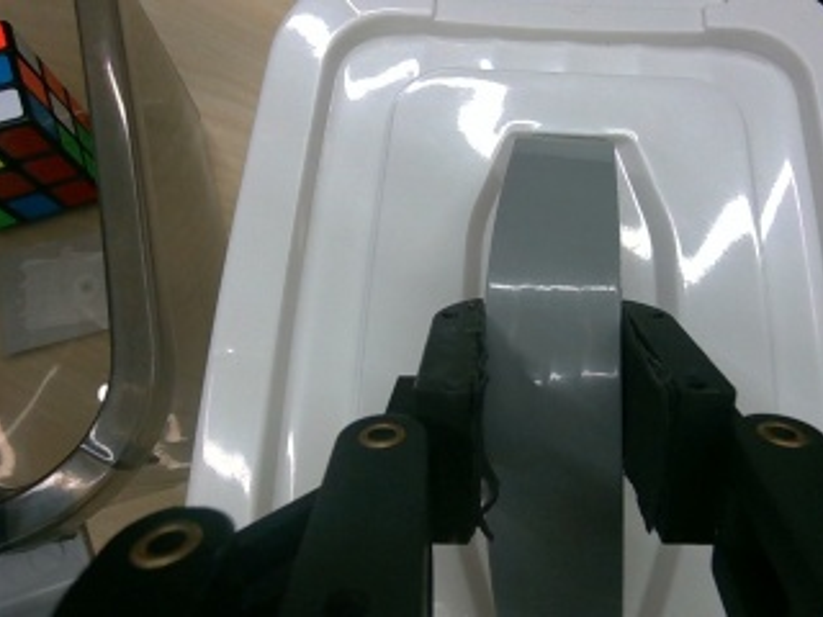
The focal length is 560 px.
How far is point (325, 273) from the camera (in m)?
0.14
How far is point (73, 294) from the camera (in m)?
0.25
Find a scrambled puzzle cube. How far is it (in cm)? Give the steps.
Location: (24, 142)
Endpoints: (25, 47), (25, 222)
Size in pixels = 222 - 47 = 175 px
Physical size ≈ 7.5 cm
Depth = focal length × physical size / size in pixels = 560 × 7.5 / 175 = 24.0 cm
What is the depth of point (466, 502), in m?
0.07
